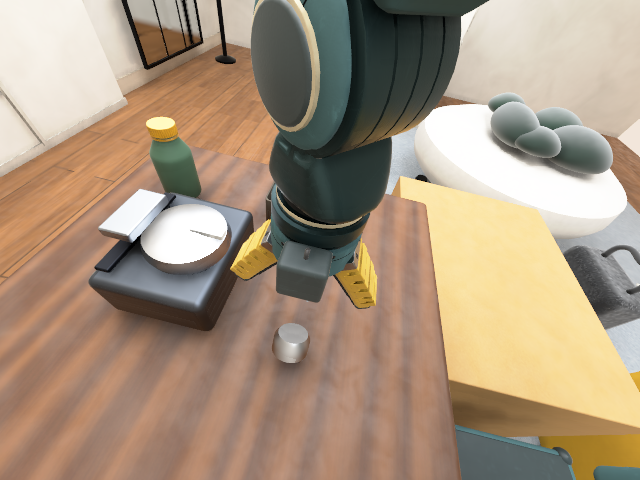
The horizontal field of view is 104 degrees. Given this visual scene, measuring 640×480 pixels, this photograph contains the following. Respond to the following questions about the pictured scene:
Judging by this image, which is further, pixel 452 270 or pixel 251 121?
pixel 251 121

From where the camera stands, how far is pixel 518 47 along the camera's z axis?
2.936 metres

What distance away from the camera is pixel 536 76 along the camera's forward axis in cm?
310.1

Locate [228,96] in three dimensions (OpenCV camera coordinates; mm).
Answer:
(-906, -1421, 2463)

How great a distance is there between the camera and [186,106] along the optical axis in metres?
2.221

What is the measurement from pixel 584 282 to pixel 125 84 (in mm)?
3464

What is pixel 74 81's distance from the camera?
5.499 ft

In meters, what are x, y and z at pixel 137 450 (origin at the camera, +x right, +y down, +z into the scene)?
(-0.177, 0.204, 0.241)

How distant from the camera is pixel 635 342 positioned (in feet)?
4.379

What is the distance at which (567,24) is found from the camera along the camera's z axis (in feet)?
8.938

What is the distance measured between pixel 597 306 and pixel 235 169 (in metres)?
1.561

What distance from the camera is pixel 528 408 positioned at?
56.1 cm

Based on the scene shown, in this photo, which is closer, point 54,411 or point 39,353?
point 54,411

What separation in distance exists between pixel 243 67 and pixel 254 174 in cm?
323.0

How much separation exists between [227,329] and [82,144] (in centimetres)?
217.5

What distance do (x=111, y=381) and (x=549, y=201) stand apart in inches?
65.17

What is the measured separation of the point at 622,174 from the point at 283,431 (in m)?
4.230

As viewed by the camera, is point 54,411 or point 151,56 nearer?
point 54,411

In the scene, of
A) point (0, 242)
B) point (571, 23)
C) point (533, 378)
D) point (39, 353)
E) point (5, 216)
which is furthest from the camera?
point (571, 23)

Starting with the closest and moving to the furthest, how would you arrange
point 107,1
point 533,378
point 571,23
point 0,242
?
1. point 533,378
2. point 0,242
3. point 107,1
4. point 571,23

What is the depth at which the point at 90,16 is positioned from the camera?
1.796 metres

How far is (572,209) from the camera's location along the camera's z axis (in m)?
1.193

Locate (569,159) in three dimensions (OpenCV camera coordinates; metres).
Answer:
(1.247, -0.402, 1.243)
